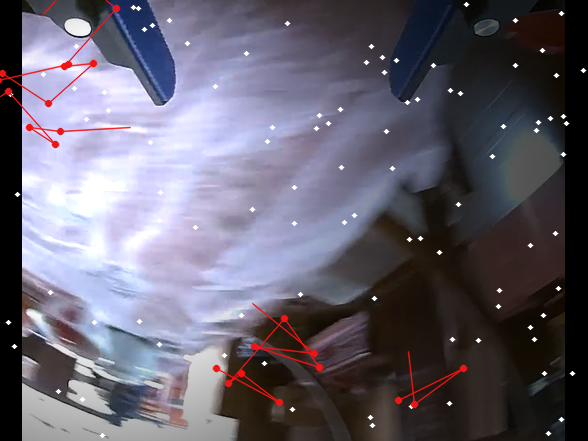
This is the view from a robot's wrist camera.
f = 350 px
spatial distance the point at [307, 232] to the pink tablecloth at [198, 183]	86 mm
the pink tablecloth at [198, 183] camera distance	241 mm
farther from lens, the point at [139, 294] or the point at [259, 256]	The point at [139, 294]
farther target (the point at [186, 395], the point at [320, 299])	The point at [186, 395]
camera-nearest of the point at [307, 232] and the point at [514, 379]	The point at [307, 232]
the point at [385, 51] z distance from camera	163 mm
